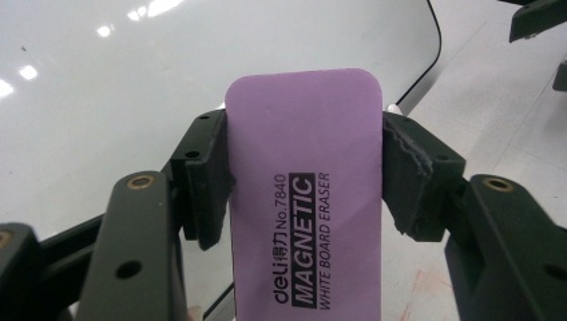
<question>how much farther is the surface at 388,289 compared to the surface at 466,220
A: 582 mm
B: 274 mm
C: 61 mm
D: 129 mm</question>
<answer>D: 129 mm</answer>
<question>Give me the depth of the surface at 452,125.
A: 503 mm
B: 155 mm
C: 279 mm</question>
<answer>C: 279 mm</answer>
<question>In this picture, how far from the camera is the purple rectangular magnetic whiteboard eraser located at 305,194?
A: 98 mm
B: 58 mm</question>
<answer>A: 98 mm</answer>
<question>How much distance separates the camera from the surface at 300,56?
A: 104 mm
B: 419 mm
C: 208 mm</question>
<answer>C: 208 mm</answer>
